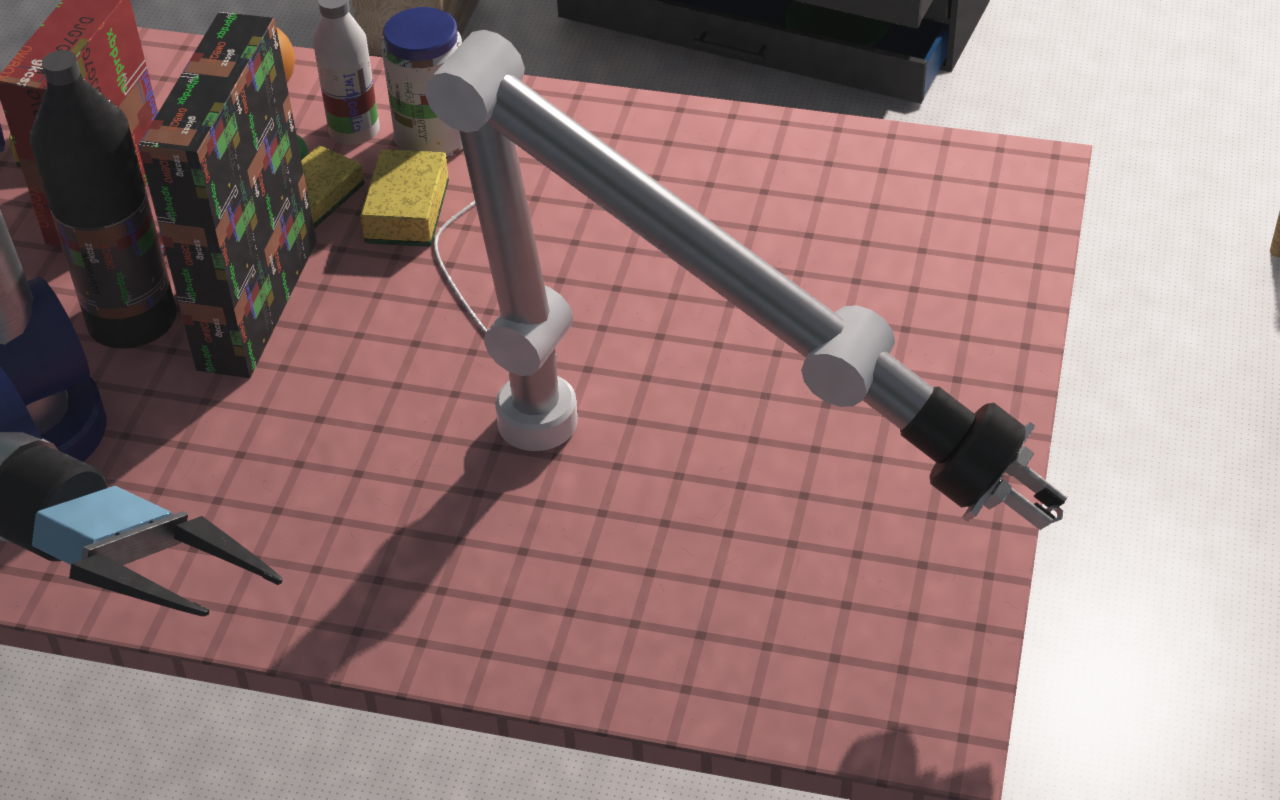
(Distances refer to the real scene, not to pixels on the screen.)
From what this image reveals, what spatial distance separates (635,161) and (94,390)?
0.611 meters

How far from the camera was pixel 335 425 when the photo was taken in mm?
1956

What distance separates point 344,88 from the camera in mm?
2185

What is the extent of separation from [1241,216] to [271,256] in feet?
6.271

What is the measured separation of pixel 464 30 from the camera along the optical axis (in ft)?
12.451

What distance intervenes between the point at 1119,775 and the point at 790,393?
0.967 m

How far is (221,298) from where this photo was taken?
1928 millimetres

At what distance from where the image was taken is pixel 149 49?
93.18 inches

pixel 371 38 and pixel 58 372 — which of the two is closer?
pixel 58 372

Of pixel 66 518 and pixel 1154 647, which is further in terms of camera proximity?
pixel 1154 647

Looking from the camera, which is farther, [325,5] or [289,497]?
[325,5]

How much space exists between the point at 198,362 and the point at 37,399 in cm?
17.3

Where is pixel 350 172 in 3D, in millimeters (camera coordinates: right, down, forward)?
(-297, -233, 2164)

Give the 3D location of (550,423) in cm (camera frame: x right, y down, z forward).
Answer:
(-8.1, 2.1, 190.3)

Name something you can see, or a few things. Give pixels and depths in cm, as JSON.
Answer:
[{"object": "box", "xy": [230, 192], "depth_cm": 188.7}, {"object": "jar", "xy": [409, 71], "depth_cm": 212.8}]

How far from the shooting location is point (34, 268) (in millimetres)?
2119

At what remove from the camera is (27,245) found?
2.143 meters

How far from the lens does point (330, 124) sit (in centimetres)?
223.1
